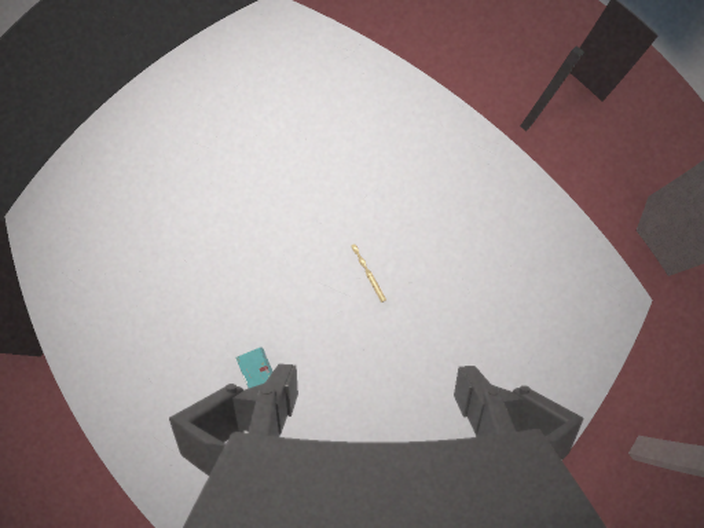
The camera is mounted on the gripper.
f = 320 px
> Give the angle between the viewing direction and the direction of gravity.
15 deg
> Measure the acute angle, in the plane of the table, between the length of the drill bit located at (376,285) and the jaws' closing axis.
61 deg
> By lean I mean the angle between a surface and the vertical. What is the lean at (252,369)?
90 deg
